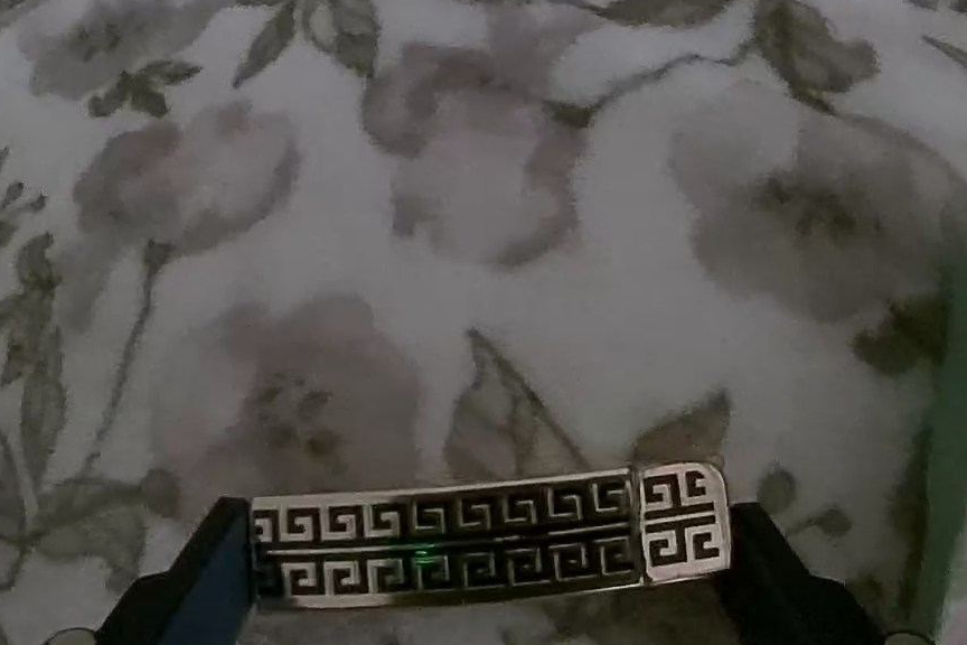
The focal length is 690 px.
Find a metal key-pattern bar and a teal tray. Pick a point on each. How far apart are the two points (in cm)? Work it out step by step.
Metal key-pattern bar: pixel (489, 543), depth ≈ 10.5 cm
Teal tray: pixel (960, 413), depth ≈ 10.0 cm
Gap across the image ≈ 8.6 cm
Depth gap = 10.5 − 10.0 = 0.5 cm
Distance = √(gap across the image² + depth gap²) = √(8.6² + 0.5²) = 8.6 cm
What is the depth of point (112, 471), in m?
0.14
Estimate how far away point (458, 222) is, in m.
0.14
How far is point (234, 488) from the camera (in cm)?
13.2
